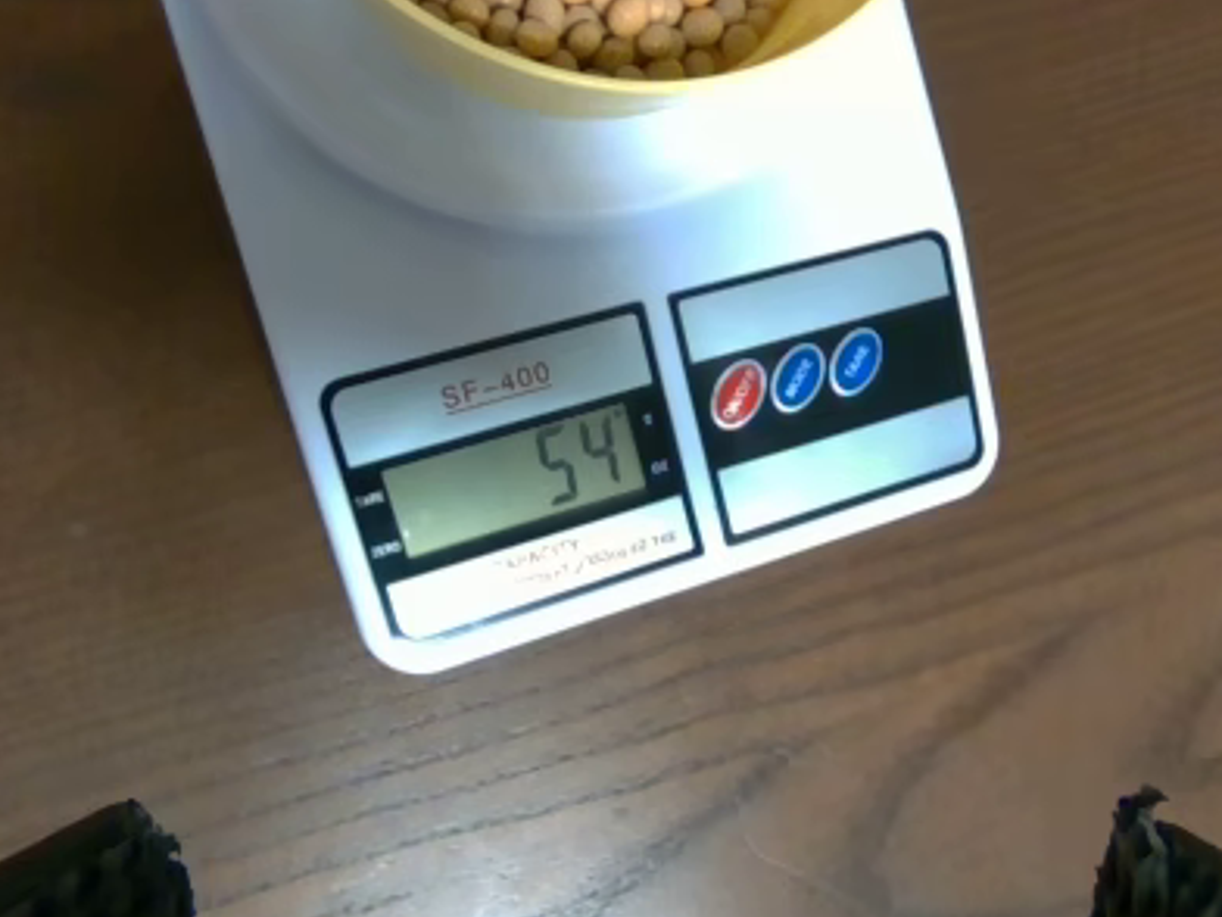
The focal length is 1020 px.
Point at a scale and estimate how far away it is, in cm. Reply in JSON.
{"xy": [581, 272], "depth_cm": 20.6}
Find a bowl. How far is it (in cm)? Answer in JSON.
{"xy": [609, 17], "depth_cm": 17.6}
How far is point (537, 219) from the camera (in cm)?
20.1
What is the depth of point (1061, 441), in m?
0.263
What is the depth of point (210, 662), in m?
0.210
